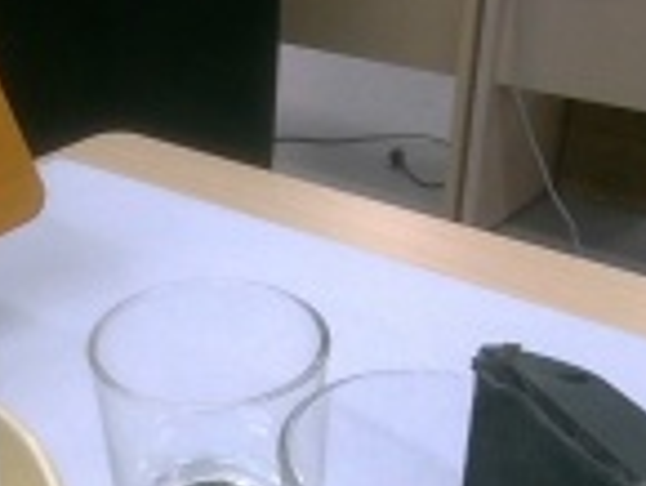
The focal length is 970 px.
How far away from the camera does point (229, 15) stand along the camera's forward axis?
1627 mm

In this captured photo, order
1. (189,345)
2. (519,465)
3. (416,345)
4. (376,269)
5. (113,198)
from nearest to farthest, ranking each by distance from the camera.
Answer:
(519,465) → (189,345) → (416,345) → (376,269) → (113,198)

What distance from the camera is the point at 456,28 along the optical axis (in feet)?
6.14

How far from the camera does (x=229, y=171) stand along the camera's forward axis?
2.228ft

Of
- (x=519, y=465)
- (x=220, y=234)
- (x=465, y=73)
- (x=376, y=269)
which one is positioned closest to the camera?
(x=519, y=465)

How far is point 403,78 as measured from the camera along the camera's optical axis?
2930mm

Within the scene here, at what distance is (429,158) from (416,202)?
0.25 m

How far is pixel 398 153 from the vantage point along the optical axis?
2430 mm

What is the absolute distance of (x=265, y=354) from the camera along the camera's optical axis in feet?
1.06

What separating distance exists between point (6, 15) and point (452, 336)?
1.21 meters

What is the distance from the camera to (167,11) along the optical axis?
1642 mm

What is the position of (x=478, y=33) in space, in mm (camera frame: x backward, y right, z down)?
(-1822, 259, -359)

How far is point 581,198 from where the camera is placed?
2227 mm

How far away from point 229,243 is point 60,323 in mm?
115

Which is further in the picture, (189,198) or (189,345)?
(189,198)

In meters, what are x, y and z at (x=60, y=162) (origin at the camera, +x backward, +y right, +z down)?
(-0.645, -0.177, -0.055)

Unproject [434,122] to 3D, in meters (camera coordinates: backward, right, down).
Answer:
(-2.617, 0.268, -0.299)

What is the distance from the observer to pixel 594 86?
1.77 meters

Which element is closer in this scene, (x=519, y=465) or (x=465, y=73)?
(x=519, y=465)

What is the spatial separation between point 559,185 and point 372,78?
87.1 centimetres

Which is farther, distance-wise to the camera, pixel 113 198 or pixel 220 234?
pixel 113 198

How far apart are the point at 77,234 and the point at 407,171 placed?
1.82 metres

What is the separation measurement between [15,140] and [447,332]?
0.712 ft
